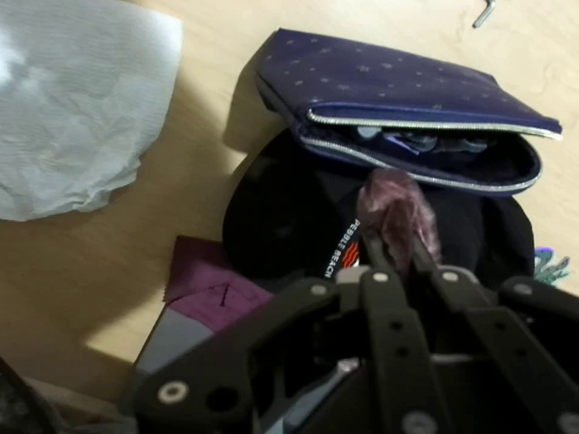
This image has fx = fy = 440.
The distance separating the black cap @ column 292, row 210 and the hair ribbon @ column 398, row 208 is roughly 181 millimetres.
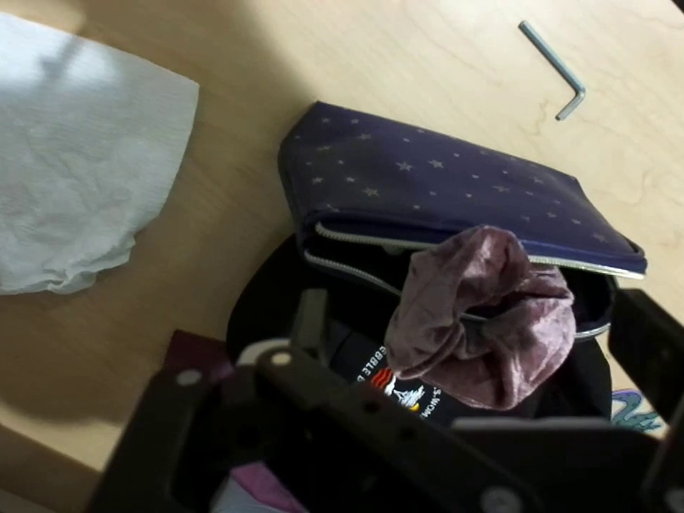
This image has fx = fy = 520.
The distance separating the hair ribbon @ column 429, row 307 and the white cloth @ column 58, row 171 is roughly 245 millimetres.
